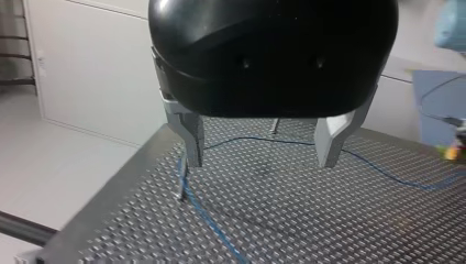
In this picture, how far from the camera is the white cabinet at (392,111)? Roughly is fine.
The white cabinet at (392,111) is at a depth of 137 cm.

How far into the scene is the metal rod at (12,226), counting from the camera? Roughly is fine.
The distance from the camera to the metal rod at (12,226) is 51 cm.

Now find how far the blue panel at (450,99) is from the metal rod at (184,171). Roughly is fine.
The estimated distance from the blue panel at (450,99) to the metal rod at (184,171) is 108 cm.

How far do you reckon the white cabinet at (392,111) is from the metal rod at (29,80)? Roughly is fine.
A string stretched from the white cabinet at (392,111) to the metal rod at (29,80) would measure 197 cm.

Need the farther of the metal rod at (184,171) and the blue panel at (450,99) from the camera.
Of the pair the metal rod at (184,171) and the blue panel at (450,99), the one farther out is the blue panel.

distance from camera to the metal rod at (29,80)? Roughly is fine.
The distance between the lens and the metal rod at (29,80) is 197 cm.

